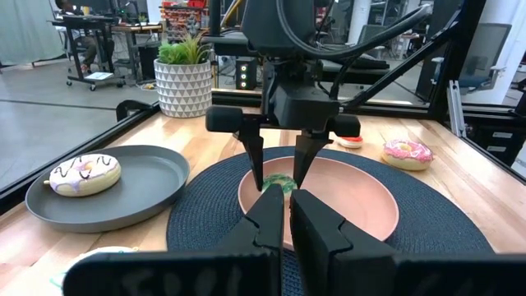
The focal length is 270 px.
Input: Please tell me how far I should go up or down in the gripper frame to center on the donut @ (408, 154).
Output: down 11.4 centimetres
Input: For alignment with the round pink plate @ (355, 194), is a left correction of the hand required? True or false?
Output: false
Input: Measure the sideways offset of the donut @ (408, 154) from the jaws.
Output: right 24.5 centimetres
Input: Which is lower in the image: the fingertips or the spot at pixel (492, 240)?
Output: the spot at pixel (492, 240)
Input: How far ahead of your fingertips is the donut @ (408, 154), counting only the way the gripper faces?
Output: 35.0 centimetres
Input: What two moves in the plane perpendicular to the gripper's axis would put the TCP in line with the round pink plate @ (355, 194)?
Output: right 11.7 centimetres, down 13.2 centimetres
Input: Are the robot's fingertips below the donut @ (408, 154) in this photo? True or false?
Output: true
